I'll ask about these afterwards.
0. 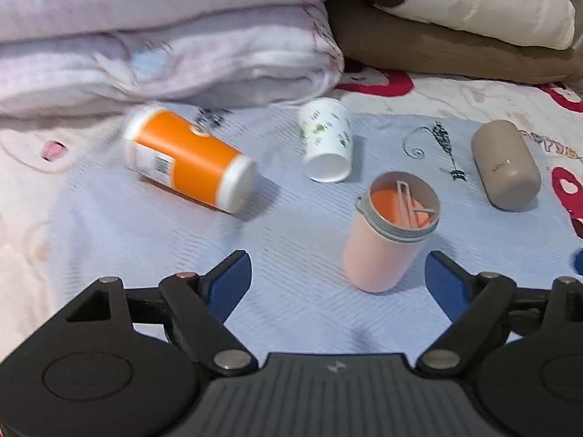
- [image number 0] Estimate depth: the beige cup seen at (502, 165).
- 40.4 cm
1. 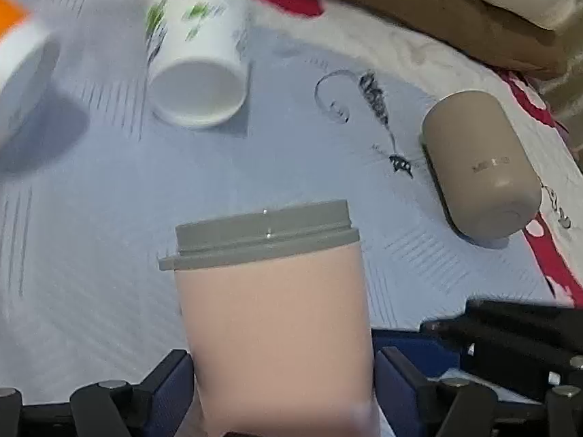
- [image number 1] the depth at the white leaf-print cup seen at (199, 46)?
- 24.2 cm
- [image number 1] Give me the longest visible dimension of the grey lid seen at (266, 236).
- 5.0 cm
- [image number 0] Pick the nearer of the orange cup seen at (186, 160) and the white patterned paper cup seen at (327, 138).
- The orange cup
